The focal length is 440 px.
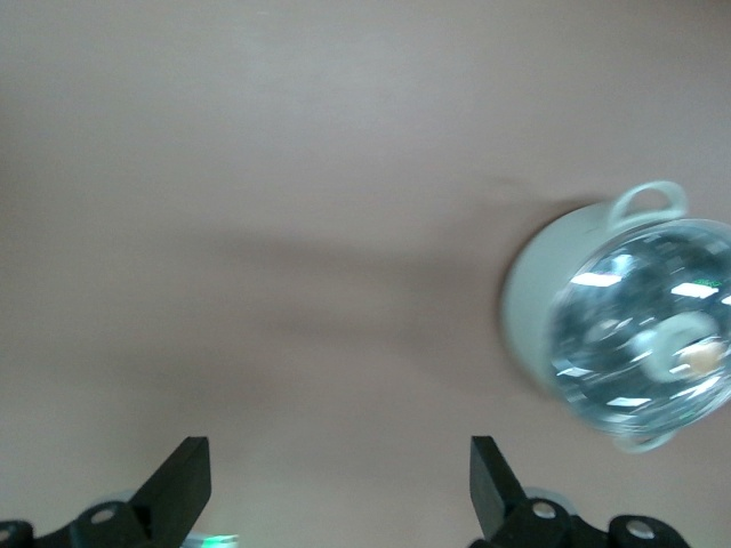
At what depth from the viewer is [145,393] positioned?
564mm

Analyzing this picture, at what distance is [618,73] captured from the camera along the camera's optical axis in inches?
19.85

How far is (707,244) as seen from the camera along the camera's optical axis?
0.443 metres

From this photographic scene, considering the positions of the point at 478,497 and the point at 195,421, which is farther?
the point at 195,421

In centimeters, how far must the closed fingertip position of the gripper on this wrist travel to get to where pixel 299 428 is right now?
46.6

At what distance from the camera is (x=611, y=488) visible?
2.235ft

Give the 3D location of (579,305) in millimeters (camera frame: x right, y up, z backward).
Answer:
(213, -27, -445)

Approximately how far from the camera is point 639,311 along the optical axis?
445 mm

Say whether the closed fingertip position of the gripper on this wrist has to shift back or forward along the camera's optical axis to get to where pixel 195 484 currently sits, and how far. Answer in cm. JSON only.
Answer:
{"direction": "back", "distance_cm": 2.5}

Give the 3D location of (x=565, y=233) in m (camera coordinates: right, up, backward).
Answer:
(0.215, 0.050, -0.481)

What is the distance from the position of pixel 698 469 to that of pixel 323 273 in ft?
2.177

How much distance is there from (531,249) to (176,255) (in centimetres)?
41.8

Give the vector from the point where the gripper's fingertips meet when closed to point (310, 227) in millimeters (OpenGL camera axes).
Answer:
(-59, 123, -359)

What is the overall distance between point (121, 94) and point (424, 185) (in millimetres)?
343

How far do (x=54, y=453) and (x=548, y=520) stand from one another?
68.3 centimetres

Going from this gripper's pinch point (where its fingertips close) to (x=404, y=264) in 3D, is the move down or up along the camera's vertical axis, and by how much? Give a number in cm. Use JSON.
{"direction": "up", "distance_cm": 8.0}

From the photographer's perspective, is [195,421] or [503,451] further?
[503,451]

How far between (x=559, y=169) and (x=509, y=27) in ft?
0.554

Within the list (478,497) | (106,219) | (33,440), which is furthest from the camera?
(33,440)

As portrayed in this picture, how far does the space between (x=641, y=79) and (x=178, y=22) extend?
1.692ft

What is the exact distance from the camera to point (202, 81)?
469 mm

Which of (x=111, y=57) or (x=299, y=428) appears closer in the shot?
(x=111, y=57)

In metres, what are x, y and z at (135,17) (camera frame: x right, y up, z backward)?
(-0.238, 0.266, -0.447)

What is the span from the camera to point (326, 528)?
2.141 feet

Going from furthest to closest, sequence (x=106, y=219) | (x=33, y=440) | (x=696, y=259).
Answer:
(x=33, y=440) > (x=106, y=219) > (x=696, y=259)

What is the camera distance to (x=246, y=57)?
46.6 cm

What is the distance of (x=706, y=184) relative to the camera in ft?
1.811
